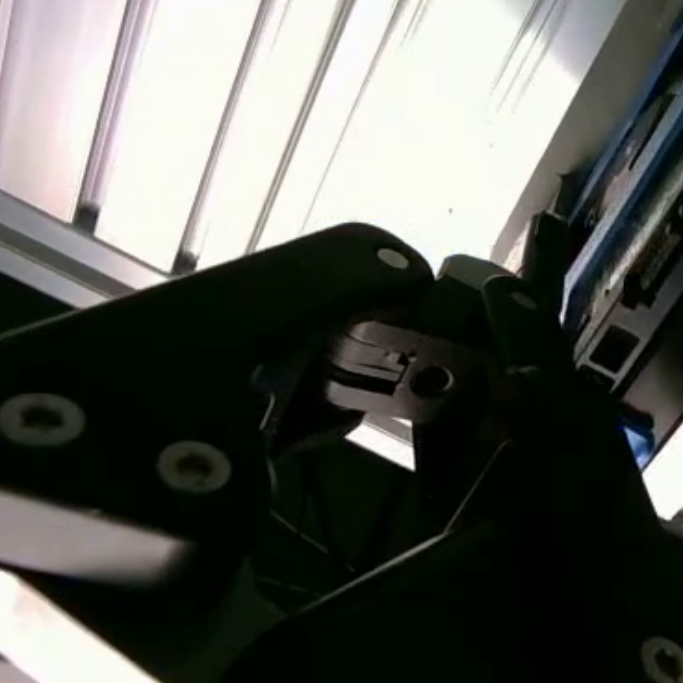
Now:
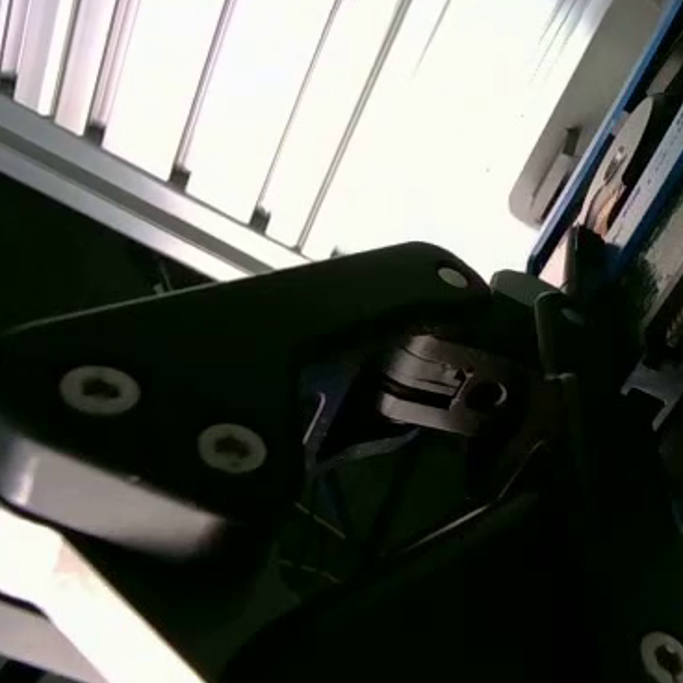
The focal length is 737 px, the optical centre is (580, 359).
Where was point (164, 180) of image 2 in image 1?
[67, 222]
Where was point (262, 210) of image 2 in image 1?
[188, 254]
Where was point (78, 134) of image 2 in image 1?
out of view
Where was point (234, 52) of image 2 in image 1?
[141, 72]
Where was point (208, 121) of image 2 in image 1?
[116, 154]
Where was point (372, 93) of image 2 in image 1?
[309, 121]
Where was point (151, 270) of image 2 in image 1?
hidden
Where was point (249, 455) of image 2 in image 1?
on the gripper
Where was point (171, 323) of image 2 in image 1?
on the gripper
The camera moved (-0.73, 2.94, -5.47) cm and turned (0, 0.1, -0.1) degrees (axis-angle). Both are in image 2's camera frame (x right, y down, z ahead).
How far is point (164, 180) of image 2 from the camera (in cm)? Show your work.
In image 1: (67, 222)
Lens distortion: too large to triangulate
Estimated depth ≈ 33.9 cm
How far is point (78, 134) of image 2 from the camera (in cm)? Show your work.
In image 1: out of view, so can't triangulate
Estimated depth ≈ 32.9 cm
